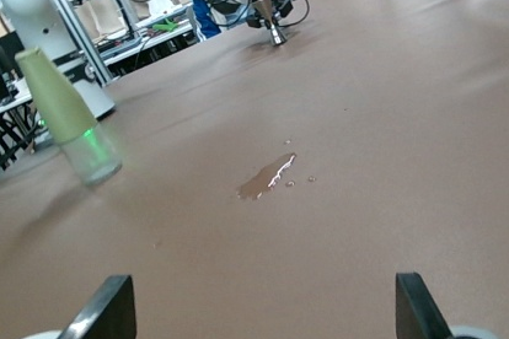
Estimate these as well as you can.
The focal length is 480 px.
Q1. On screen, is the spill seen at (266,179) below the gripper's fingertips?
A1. No

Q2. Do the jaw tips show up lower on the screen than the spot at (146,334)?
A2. No

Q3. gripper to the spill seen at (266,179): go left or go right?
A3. Left

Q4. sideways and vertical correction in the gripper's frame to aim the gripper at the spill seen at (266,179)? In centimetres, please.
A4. 2.2 centimeters to the left, 6.8 centimeters down

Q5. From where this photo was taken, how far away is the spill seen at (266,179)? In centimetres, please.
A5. 55.3 centimeters

